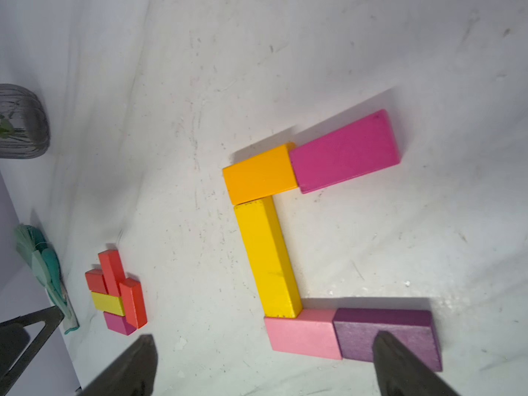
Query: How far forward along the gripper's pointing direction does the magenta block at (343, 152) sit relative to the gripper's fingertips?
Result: 8.2 centimetres.
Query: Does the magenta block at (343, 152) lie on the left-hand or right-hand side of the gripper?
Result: Right.
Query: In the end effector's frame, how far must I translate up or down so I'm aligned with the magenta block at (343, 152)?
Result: Up by 4.8 centimetres.
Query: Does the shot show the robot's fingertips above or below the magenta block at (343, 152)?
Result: Below.
